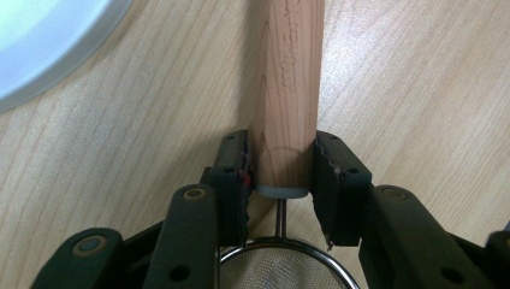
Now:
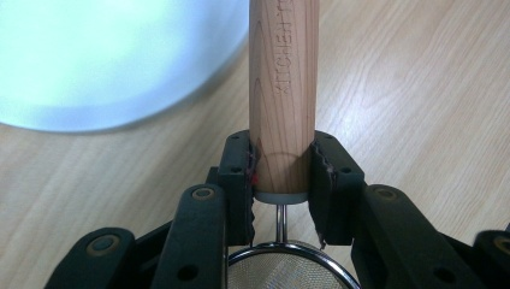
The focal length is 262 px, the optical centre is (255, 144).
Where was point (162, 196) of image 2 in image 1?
[82, 200]
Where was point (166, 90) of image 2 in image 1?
[34, 45]
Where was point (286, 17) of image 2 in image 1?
moved
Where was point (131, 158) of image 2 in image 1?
[20, 154]
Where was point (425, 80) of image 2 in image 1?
out of view
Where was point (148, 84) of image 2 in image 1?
out of view
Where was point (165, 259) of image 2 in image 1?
on the gripper
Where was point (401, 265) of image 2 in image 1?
on the gripper
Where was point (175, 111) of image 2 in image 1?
[67, 76]
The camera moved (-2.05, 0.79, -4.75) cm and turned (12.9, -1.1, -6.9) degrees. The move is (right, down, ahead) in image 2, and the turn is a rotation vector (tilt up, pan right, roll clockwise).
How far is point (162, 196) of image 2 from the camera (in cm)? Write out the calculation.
In image 1: (82, 200)
Lens distortion: small
With the camera's turn undone = (82, 200) rotated by (-12.9, 1.1, 6.9) degrees = (68, 242)
Parallax in x = 68 - 162 = -94 px
Pixels from centre = 68 - 255 = -187 px
Depth = (focal length × move right - pixels from centre × move ahead) / parallax = (262 × (-2.05) - (-187) × (-4.75)) / (-94) = (-537.1 - 888.25) / (-94) = -1425.35 / (-94) = 15.2 cm
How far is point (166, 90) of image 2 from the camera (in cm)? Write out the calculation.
In image 1: (34, 45)
Lens distortion: small
With the camera's turn undone = (34, 45) rotated by (-12.9, 1.1, 6.9) degrees = (65, 86)
Parallax in x = 65 - 166 = -101 px
Pixels from centre = 65 - 255 = -190 px
Depth = (focal length × move right - pixels from centre × move ahead) / parallax = (262 × (-2.05) - (-190) × (-4.75)) / (-101) = (-537.1 - 902.5) / (-101) = -1439.6 / (-101) = 14.3 cm
